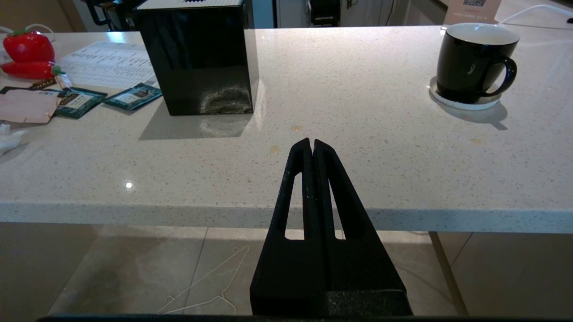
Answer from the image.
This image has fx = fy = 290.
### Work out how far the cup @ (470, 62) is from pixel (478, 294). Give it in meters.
Looks like 0.860 meters.

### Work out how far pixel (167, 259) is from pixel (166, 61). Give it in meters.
Looks like 1.069 meters.

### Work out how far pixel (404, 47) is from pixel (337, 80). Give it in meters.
Looks like 0.209 meters.

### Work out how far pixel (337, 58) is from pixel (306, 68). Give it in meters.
Looks like 0.075 meters.

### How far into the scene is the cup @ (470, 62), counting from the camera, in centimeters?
Approximately 39.3 centimeters.

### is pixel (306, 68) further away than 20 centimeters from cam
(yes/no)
Yes.

